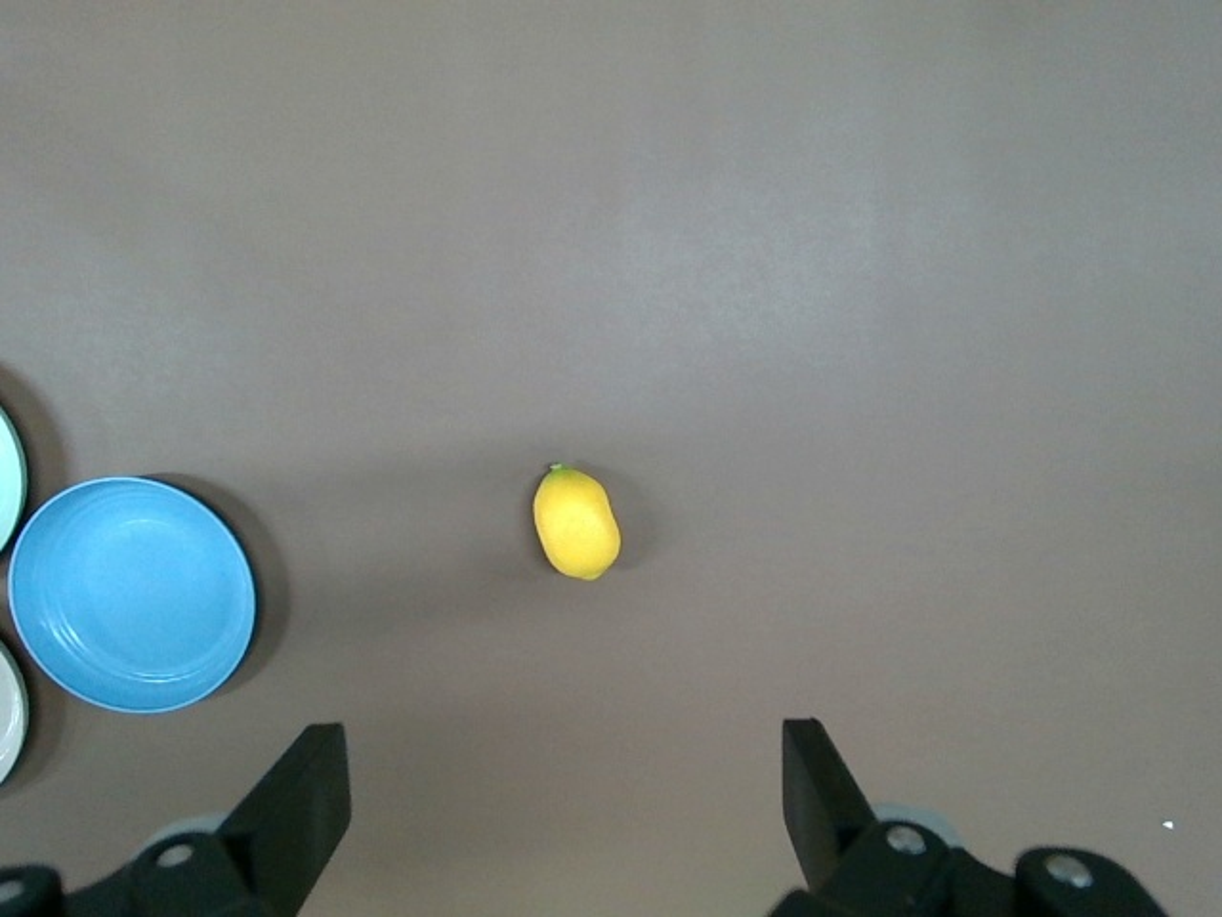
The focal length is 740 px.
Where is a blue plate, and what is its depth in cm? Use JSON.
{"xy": [128, 577], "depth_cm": 61.0}
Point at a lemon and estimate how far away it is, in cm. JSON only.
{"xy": [575, 520], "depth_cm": 55.0}
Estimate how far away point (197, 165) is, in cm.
57.1
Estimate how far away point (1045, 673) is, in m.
0.62
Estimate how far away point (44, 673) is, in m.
0.63
